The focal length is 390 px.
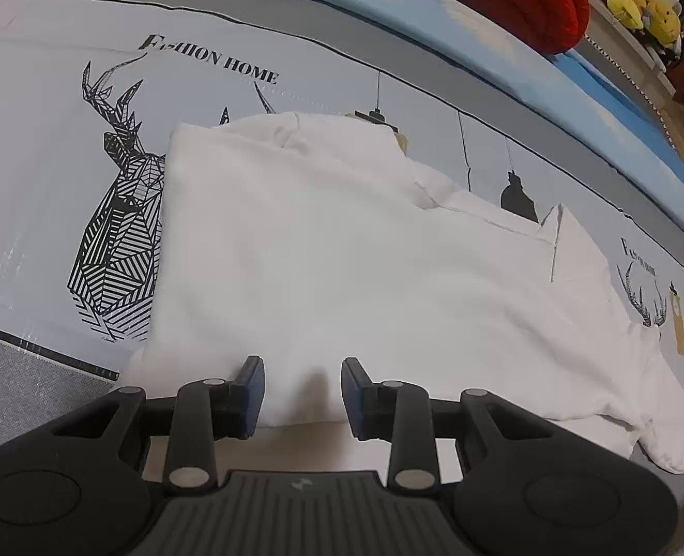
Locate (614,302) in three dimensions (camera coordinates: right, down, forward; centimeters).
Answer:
(33.2, 3.0, 38.0)

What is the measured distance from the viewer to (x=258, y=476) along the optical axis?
0.060 metres

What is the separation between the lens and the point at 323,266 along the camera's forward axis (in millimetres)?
233

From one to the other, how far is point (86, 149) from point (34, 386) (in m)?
0.156

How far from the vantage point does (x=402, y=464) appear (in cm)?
6.6

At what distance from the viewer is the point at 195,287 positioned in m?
0.198

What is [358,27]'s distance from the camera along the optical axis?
0.367 metres

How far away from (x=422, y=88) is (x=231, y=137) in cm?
23.5

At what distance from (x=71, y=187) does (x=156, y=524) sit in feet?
0.745

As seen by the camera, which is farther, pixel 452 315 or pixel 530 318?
pixel 530 318

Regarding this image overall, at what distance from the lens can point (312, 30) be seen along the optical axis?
335 mm

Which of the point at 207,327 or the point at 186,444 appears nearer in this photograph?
the point at 186,444

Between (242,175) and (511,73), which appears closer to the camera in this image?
(242,175)

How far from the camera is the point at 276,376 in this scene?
20.3 centimetres

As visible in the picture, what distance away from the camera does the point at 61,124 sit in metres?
0.203

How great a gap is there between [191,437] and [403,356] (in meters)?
0.187

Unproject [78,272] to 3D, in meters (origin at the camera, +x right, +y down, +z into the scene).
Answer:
(-0.149, -0.003, 0.182)
